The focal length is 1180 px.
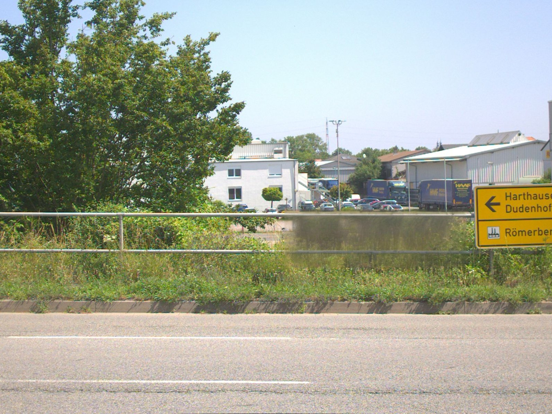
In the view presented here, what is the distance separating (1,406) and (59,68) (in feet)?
46.7

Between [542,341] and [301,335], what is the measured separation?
2.60 metres

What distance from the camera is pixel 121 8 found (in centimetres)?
2301

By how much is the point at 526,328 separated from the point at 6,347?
613cm

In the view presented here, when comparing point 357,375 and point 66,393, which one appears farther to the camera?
point 357,375

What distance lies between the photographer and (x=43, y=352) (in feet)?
37.2

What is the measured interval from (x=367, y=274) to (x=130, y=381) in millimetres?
9809

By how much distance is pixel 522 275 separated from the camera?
16.6m

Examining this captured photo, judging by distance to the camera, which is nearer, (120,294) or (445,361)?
(445,361)

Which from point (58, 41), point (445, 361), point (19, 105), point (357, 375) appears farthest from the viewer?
point (58, 41)

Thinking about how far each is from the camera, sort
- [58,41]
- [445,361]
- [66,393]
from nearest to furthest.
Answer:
[66,393], [445,361], [58,41]

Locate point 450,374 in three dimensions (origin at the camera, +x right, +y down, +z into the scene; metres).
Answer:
(1.49, 1.42, 10.11)

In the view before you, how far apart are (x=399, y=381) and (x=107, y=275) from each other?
10320 mm

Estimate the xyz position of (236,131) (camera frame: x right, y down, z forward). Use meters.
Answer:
(-0.76, -1.47, 23.05)

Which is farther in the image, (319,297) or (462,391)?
(319,297)

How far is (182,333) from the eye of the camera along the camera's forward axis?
517 inches

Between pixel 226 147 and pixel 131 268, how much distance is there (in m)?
3.90

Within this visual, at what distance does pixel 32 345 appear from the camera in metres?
11.8

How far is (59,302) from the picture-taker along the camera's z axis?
16.1 meters

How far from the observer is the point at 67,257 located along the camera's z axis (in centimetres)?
1936

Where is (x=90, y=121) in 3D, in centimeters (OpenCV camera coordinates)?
(-335, -152, 2128)

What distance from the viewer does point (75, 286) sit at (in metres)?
16.3

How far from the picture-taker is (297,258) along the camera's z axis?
61.9 feet
